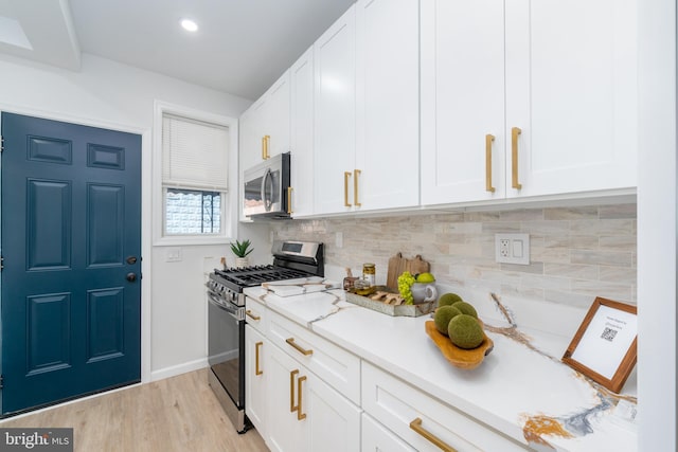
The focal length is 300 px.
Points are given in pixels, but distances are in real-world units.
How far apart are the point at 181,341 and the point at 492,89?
2901 mm

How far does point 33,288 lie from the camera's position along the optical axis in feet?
6.73

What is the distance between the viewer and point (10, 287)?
1986 mm

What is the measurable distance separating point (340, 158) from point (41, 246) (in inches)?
87.1

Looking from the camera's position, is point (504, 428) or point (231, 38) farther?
point (231, 38)

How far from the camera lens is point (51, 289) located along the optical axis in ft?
6.91

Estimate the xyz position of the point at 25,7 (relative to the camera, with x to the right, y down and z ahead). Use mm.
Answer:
(-1587, -1106, 1506)

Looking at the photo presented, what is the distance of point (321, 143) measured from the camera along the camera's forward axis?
5.48 feet

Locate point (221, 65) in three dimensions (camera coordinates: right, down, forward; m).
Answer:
(-0.93, -1.28, 2.37)

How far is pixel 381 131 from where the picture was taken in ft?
4.25

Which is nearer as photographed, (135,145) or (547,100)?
(547,100)

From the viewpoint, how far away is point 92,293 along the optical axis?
2252mm

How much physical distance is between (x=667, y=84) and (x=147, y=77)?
122 inches

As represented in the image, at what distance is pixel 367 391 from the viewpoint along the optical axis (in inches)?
37.4

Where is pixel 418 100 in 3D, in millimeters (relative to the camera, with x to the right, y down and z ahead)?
(306, -483, 1138)

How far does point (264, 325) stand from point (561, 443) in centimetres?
137

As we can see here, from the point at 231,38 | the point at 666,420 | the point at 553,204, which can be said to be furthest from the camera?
the point at 231,38

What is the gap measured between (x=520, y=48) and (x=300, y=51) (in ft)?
5.81

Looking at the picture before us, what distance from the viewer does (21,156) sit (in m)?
2.01

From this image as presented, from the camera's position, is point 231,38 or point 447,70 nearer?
point 447,70

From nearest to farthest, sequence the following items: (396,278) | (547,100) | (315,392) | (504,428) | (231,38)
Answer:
(504,428)
(547,100)
(315,392)
(396,278)
(231,38)

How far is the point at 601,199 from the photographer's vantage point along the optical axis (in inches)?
32.3

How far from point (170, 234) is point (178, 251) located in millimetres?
180
